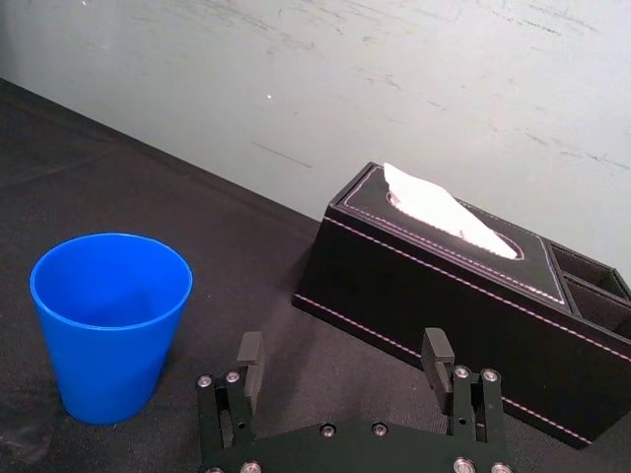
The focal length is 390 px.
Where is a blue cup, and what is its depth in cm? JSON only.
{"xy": [110, 293], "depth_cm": 20.6}
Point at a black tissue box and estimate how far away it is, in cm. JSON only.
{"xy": [542, 317], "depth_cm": 24.5}
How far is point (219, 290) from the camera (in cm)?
30.2
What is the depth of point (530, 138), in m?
0.562
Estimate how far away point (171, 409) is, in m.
0.213
